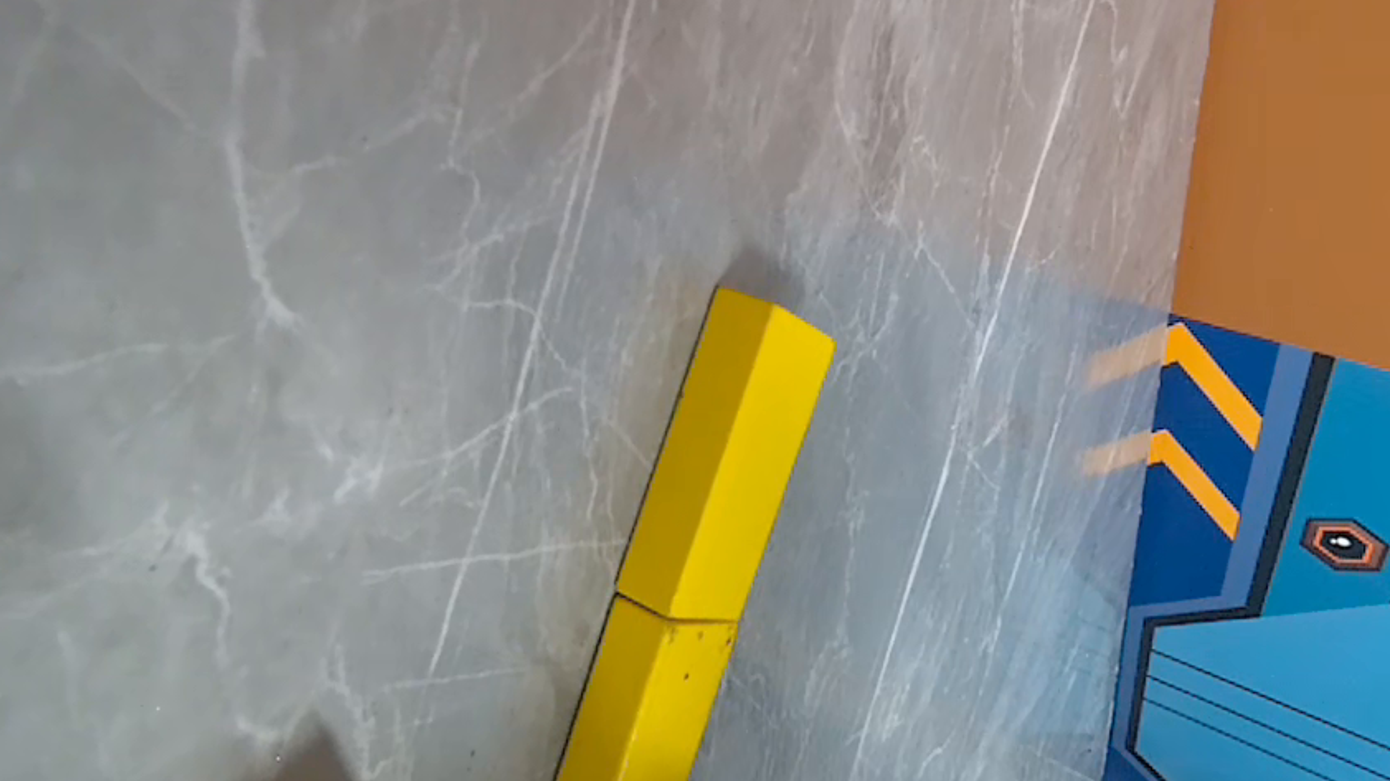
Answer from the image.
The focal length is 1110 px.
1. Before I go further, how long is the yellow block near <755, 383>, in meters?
It's about 0.059 m long.
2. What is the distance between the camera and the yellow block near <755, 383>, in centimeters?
Its depth is about 21.3 cm.
